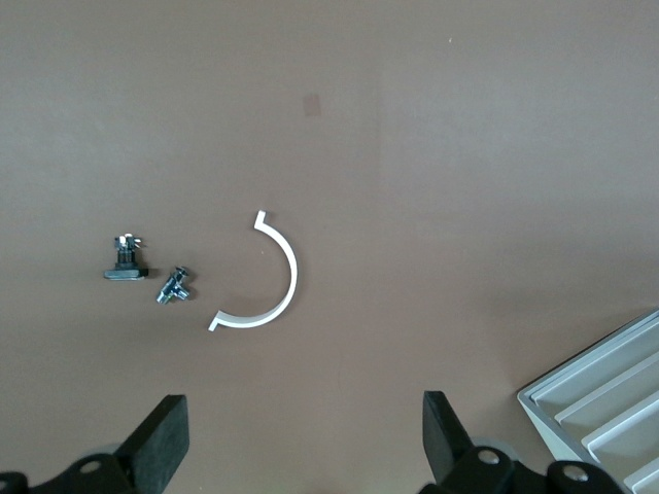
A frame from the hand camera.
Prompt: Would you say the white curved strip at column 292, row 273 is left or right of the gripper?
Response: That's left.

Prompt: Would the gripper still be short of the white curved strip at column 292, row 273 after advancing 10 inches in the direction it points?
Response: yes

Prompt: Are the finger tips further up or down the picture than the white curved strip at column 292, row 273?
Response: In the picture, the finger tips appear further down.

